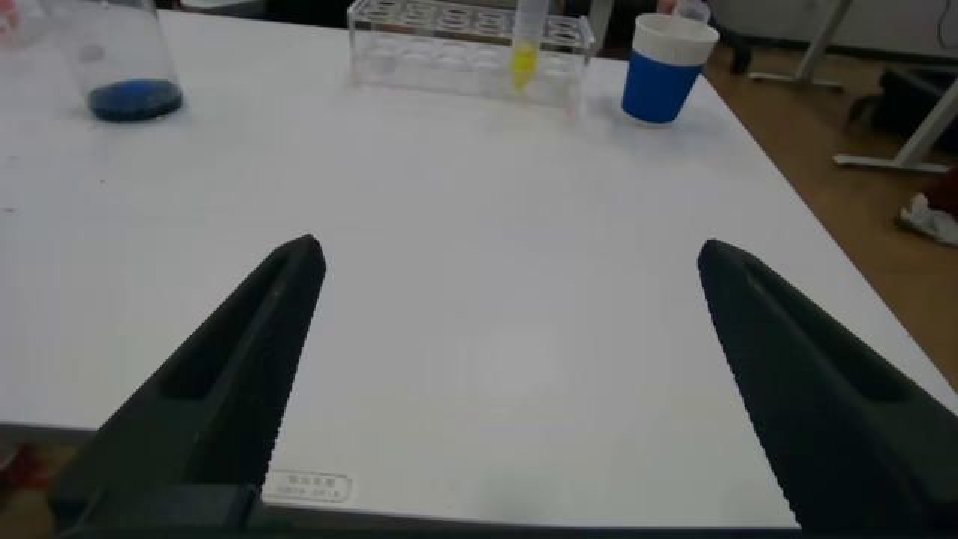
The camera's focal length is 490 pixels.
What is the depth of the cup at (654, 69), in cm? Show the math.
Physical span ≈ 6.2 cm
Edges: (629, 65), (696, 76)
Span in the image = √((696 − 629)² + (76 − 65)²) = 68 px
Distance = focal length × physical span ÷ span in the image = 490 × 6.2 ÷ 68 = 44.7 cm
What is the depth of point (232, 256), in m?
0.31
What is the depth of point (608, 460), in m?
0.23
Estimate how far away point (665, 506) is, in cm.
21.9
